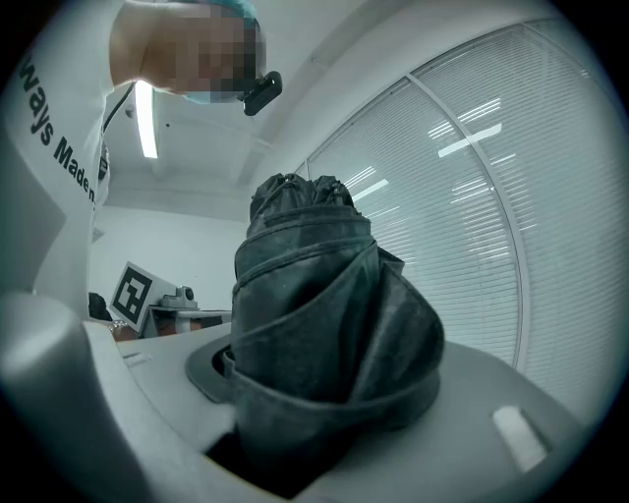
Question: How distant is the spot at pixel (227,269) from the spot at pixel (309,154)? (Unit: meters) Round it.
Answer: 2.7 m.

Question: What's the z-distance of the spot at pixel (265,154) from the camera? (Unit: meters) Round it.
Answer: 2.8 m.

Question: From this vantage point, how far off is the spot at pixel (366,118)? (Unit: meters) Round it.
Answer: 1.1 m.

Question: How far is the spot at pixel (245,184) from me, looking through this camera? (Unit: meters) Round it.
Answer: 3.5 m.

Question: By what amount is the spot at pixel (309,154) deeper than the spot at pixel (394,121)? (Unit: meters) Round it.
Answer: 0.8 m.

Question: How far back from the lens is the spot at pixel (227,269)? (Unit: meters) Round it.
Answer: 2.9 m.

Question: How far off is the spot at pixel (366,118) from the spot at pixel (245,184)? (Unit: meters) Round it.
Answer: 3.4 m.

